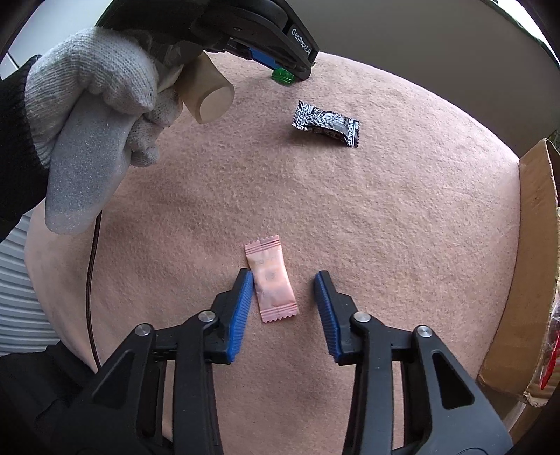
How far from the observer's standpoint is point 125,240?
13.8cm

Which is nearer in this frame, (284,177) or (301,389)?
(301,389)

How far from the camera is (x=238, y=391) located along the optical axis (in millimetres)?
102

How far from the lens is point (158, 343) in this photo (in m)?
0.06

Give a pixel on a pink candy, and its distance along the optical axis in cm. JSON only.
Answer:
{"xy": [271, 278], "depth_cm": 12.4}

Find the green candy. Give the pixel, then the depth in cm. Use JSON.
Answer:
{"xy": [283, 76], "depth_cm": 17.3}

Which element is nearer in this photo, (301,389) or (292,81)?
(301,389)

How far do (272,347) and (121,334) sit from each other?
0.12 meters

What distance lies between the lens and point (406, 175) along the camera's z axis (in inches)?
5.43

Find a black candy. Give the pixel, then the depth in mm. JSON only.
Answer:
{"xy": [325, 122], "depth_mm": 144}

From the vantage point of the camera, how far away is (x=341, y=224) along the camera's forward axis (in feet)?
0.43

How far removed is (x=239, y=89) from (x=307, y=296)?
0.617 ft

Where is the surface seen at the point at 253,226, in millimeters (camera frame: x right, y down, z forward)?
(-17, 3, 136)

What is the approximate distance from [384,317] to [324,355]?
4.3cm

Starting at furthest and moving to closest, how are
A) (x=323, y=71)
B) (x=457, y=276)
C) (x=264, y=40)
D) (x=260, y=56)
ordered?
(x=323, y=71) → (x=260, y=56) → (x=457, y=276) → (x=264, y=40)

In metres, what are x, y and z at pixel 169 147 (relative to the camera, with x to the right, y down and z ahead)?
(-0.098, -0.064, 0.163)

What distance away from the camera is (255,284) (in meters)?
0.12

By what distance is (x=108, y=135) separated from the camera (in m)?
0.07

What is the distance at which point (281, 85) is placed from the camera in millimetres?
174

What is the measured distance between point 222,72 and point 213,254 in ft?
0.64
